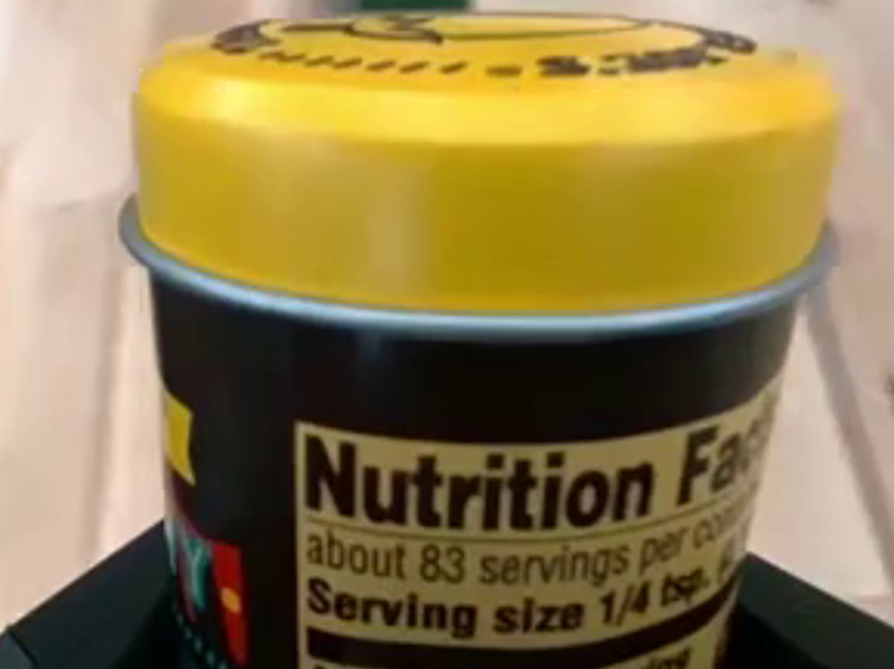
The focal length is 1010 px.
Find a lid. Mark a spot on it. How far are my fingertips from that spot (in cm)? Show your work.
Where the fingertips would meet: at (439, 557), depth: about 10.9 cm
Lid: at (431, 162), depth: about 5.1 cm
Forward = object depth - fingertip depth = 5.1 - 10.9 = -5.8 cm
Right of the fingertips: about -0.6 cm
Down from the fingertips: about -3.0 cm
Total distance = sqrt(forward^2 + right^2 + down^2) = sqrt((-5.8)^2 + (-0.6)^2 + (-3.0)^2) = 6.6 cm
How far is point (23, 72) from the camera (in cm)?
44.0
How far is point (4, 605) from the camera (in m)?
0.312
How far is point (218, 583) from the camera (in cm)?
6.9
